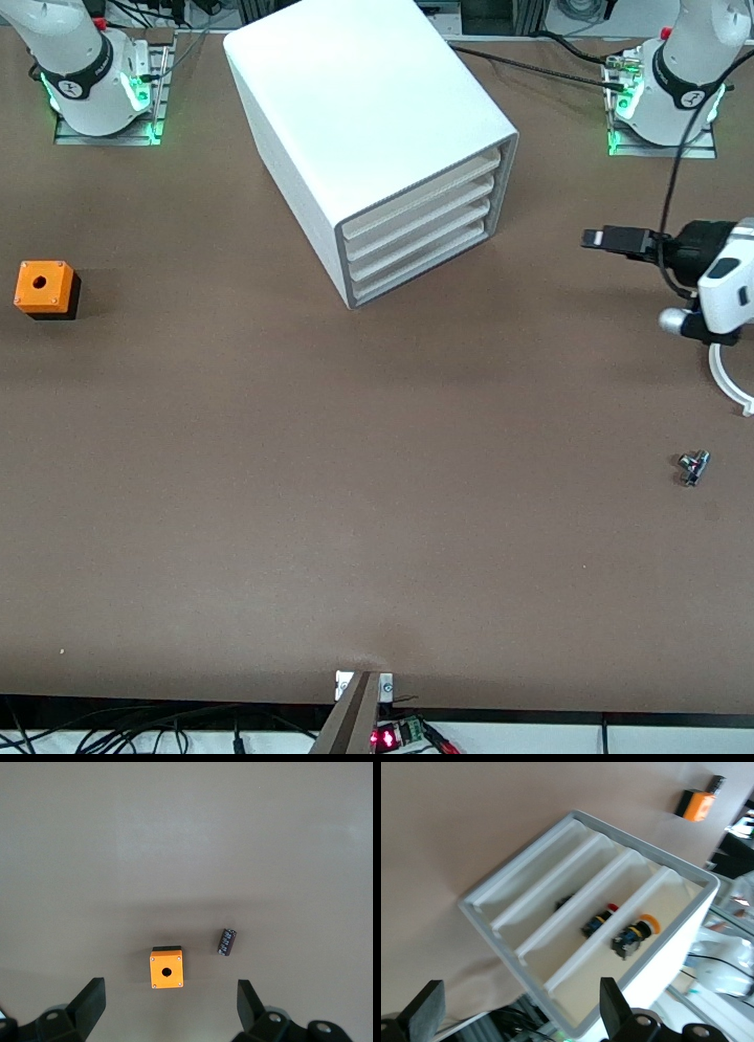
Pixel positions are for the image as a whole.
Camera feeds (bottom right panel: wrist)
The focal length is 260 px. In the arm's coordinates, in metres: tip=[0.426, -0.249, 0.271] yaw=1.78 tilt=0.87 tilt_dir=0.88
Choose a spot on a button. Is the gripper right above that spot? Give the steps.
Button: at (635, 934)
Where the gripper would land: (399, 817)
Gap right in the picture ~ 0.230 m
Gap up in the picture ~ -0.180 m
Picture right, in the arm's axes = (cos(yaw), sin(yaw)) = (cos(1.78), sin(1.78)) = (-0.208, 0.978)
Picture up, in the arm's axes = (-sin(yaw), cos(yaw)) = (-0.978, -0.208)
Move = gap right * picture right + gap up * picture up = 0.230 * (-0.208, 0.978) + (-0.180) * (-0.978, -0.208) = (0.128, 0.262) m
Goal = tip + move = (0.426, -0.249) + (0.128, 0.262) = (0.554, 0.013) m
Length of the move = sqrt(0.128**2 + 0.262**2) = 0.292 m
Lined up (within 0.02 m)? 0.292 >= 0.02, so no
